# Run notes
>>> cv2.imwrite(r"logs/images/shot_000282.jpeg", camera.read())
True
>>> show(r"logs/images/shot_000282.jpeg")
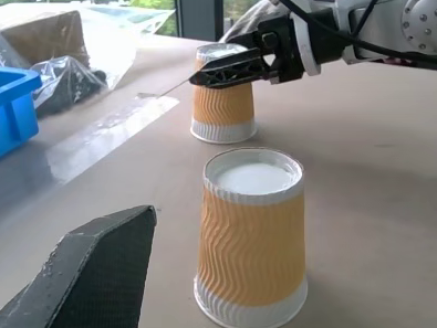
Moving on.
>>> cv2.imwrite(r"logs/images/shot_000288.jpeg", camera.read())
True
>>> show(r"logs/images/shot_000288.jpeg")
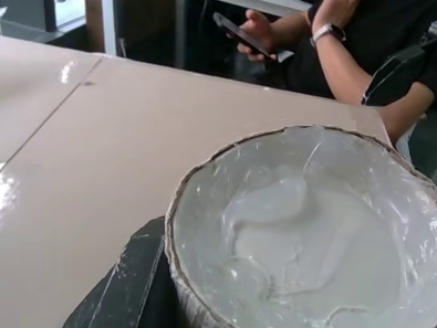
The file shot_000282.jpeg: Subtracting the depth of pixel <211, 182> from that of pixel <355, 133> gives 23.8 centimetres.
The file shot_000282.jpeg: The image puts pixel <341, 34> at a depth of 36.6 centimetres.
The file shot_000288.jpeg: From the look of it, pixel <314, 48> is 96.0 centimetres from the camera.
